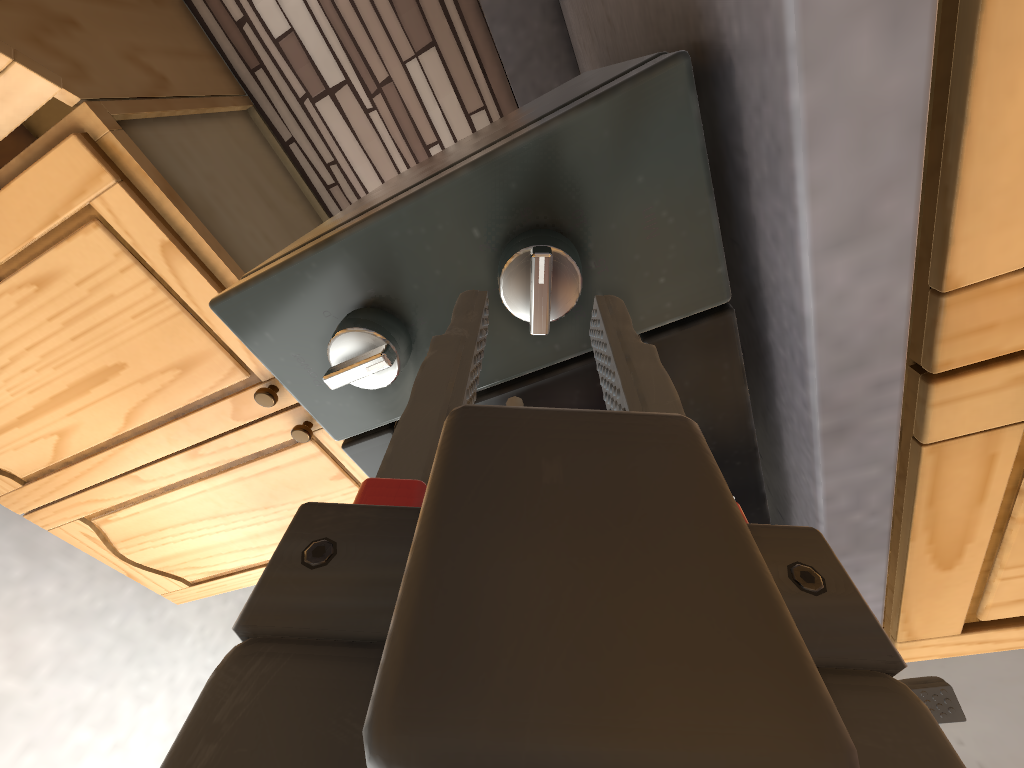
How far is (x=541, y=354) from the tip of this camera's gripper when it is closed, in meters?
0.066

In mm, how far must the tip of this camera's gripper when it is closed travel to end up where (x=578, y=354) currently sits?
71

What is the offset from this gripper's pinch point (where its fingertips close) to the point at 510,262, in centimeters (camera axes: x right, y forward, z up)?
(-1.2, 1.3, 2.4)

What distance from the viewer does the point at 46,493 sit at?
0.764 metres

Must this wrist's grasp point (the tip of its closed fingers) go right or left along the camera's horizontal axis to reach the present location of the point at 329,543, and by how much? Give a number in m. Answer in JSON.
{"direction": "left", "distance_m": 0.037}

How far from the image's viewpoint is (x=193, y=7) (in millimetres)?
601

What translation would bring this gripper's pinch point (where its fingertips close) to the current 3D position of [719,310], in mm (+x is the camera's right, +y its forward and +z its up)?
(96, 49, 9)

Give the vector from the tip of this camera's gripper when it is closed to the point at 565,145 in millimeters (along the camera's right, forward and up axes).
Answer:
(11, 6, 70)

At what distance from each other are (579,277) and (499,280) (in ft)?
0.115

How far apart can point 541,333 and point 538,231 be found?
4.6 centimetres

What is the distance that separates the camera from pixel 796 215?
5.94 inches

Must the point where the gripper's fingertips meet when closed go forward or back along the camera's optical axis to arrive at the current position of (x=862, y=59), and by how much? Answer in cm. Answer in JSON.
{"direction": "back", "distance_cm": 4.4}

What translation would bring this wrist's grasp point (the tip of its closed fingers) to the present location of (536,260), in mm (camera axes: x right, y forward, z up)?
(-1, 1, 21)

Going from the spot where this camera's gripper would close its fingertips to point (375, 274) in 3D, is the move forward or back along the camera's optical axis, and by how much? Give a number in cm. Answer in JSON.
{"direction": "forward", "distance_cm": 4.2}

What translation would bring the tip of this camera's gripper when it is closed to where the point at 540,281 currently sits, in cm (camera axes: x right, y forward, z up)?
(0.1, 0.5, 1.3)

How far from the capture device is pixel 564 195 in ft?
0.600

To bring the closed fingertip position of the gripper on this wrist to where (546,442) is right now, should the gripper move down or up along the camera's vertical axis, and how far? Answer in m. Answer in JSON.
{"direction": "down", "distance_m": 0.035}

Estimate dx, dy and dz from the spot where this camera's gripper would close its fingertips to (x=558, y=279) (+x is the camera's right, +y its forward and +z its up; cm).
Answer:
(0.9, 1.7, 1.7)

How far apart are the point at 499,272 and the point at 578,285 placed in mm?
36

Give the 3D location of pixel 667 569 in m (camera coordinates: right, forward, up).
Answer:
(0.013, 0.034, -0.015)
